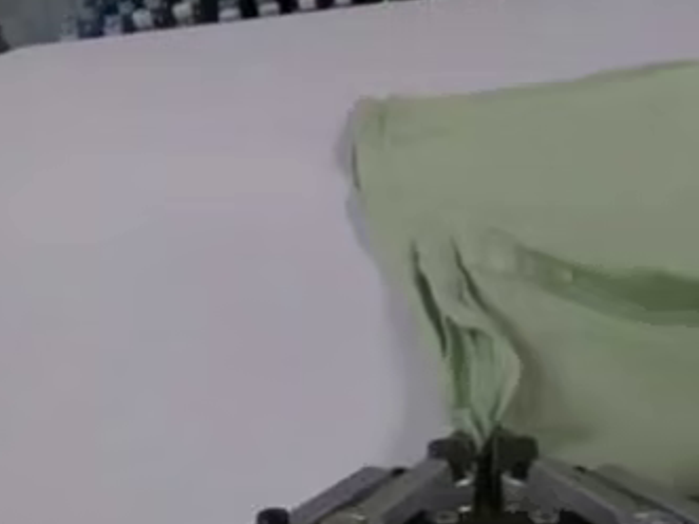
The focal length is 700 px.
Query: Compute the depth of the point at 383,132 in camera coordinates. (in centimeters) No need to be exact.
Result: Somewhere near 45 cm.
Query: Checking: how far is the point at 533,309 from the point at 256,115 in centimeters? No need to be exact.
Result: Approximately 27 cm.
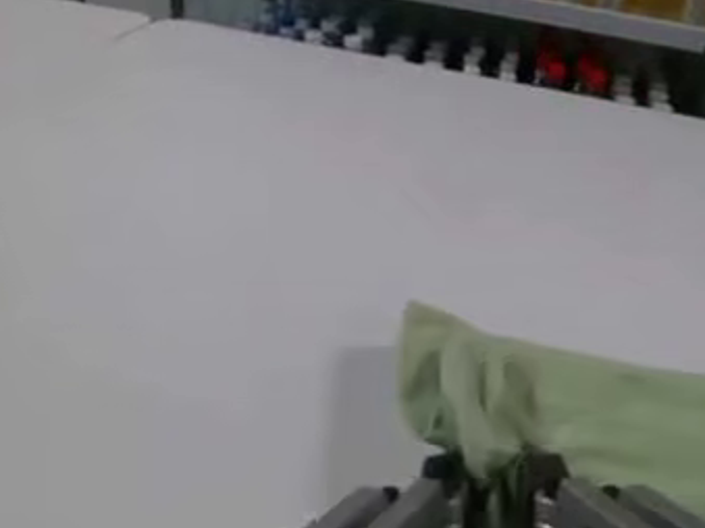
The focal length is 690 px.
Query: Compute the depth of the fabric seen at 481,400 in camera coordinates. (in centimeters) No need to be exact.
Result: Somewhere near 25 cm.
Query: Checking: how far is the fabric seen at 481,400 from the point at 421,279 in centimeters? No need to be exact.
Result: Approximately 9 cm.
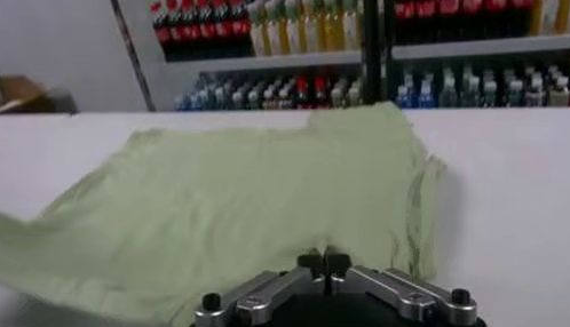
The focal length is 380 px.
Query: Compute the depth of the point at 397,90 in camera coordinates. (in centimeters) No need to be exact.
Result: Somewhere near 141 cm.
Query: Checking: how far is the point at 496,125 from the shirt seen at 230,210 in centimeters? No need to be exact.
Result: Approximately 44 cm.
